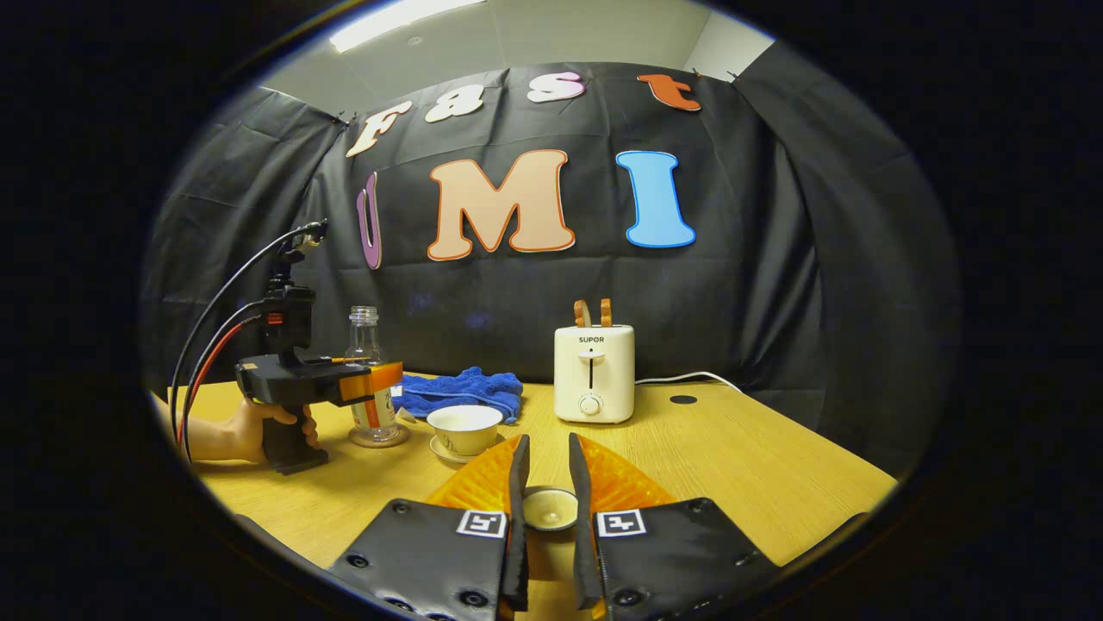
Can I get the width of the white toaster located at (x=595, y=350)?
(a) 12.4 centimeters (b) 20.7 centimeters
a
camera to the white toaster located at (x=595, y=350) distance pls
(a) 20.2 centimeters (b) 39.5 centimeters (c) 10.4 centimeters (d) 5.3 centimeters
b
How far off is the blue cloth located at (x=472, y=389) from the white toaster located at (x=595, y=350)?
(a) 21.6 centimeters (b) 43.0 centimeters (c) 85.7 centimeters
a
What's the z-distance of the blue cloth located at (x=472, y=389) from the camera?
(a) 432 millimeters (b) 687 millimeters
a
